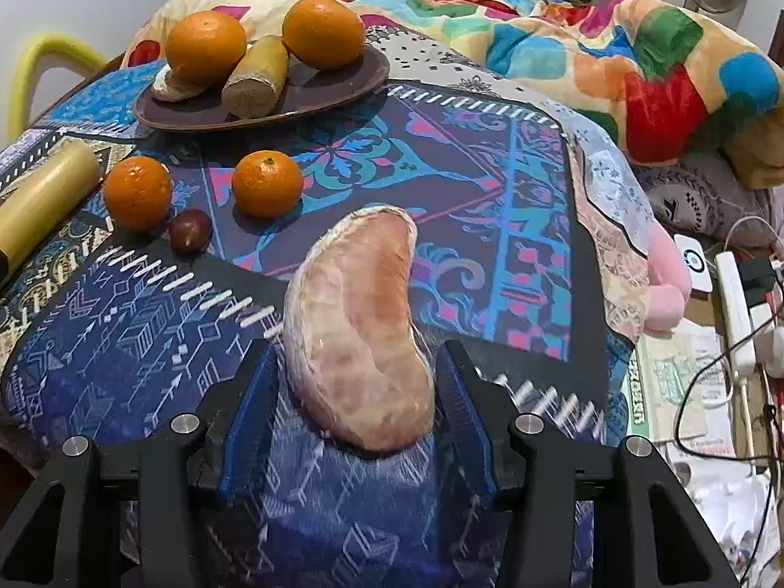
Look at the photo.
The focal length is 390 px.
gripper opening for the pink pomelo wedge at [362, 337]: 42 millimeters.
proximity winner the dark plum at [191, 231] vs the colourful blanket at [584, 50]: The dark plum.
Euclidean distance the dark plum at [191, 231] to the pink pomelo wedge at [362, 337]: 91 millimeters.
estimated depth of the pink pomelo wedge at [362, 337]: 114 millimeters.
